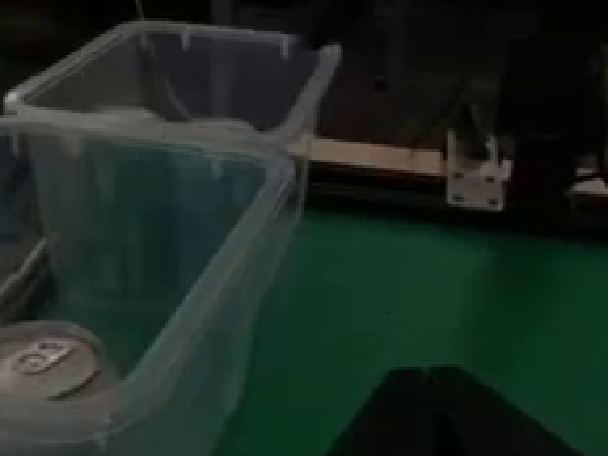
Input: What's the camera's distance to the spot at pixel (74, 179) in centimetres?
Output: 53.8 cm
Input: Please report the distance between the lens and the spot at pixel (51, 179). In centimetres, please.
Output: 53.9 cm
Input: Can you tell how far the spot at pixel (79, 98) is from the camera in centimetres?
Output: 61.8 cm
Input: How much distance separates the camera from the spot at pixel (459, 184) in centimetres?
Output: 78.8 cm
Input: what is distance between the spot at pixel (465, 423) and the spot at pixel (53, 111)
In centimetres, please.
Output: 48.6 cm
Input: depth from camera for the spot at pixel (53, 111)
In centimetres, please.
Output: 53.2 cm
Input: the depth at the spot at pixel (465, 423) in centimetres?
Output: 8.6 cm
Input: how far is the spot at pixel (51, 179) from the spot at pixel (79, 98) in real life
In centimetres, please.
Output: 10.0 cm
